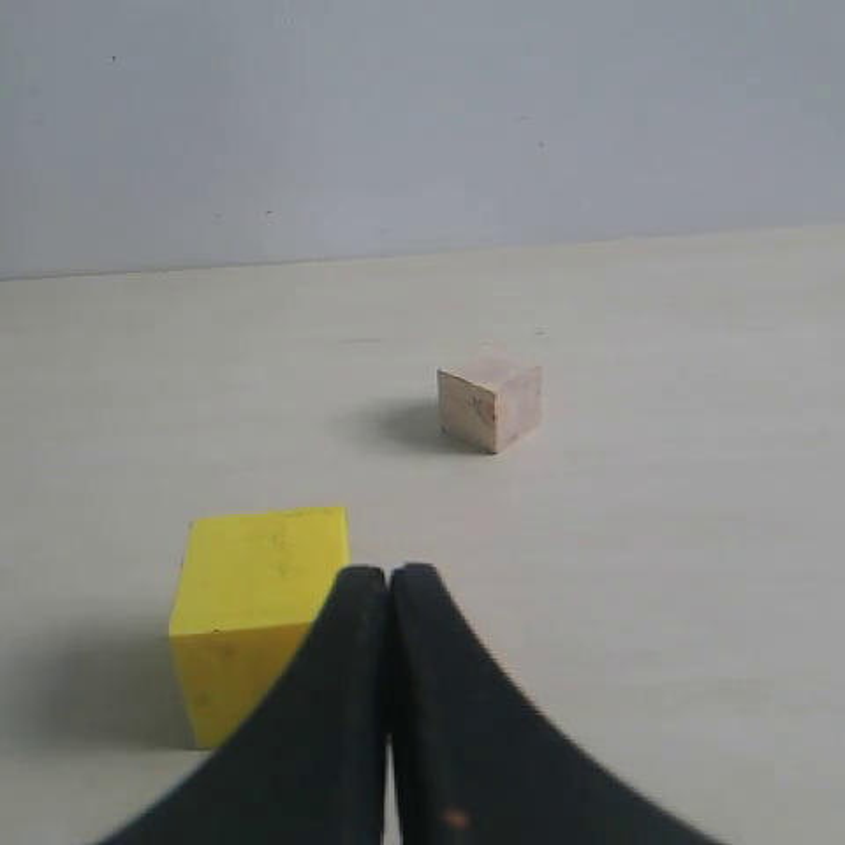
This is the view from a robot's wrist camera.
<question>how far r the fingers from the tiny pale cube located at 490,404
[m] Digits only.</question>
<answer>0.326</answer>
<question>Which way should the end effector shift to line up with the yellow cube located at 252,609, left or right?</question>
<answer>left</answer>
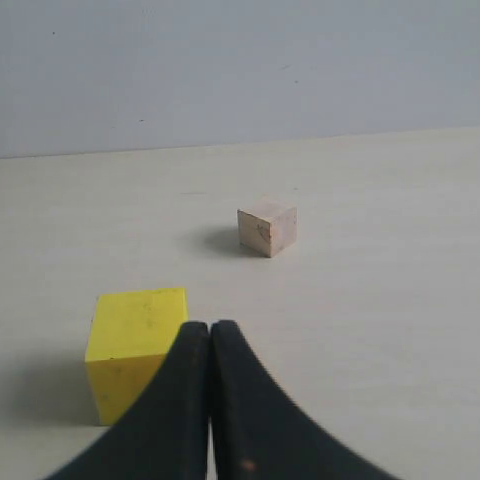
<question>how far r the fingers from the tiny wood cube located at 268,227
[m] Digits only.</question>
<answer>0.326</answer>
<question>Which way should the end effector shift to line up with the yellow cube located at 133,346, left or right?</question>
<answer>left</answer>
